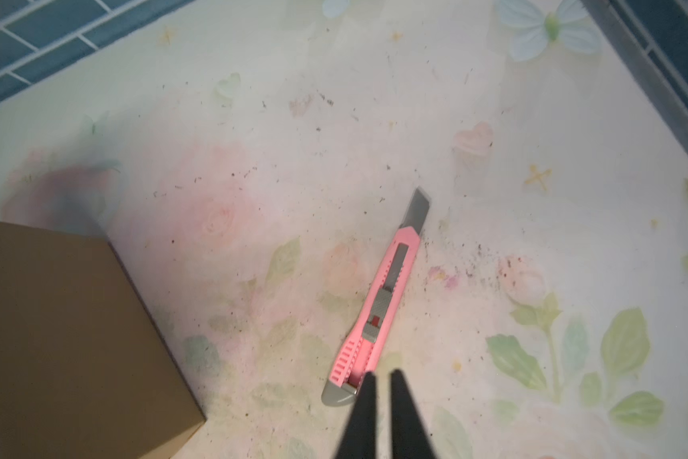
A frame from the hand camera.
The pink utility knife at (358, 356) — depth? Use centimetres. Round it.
24 cm
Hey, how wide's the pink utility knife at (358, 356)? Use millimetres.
29 mm
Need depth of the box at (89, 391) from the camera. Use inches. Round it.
8 in
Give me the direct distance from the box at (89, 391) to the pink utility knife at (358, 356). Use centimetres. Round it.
19 cm
